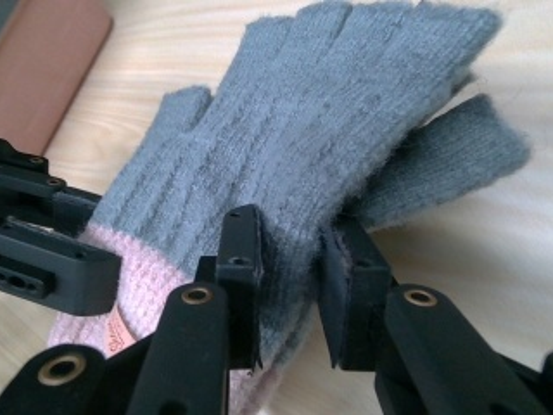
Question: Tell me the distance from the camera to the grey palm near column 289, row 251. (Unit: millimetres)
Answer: 94 mm.

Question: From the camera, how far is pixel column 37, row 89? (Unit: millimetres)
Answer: 306 mm.

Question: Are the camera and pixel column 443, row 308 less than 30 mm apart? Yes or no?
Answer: No.

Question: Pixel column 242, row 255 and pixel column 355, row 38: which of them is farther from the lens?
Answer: Pixel column 355, row 38.

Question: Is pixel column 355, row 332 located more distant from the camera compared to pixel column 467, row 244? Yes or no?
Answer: No.

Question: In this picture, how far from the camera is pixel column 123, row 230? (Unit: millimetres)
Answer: 124 mm.

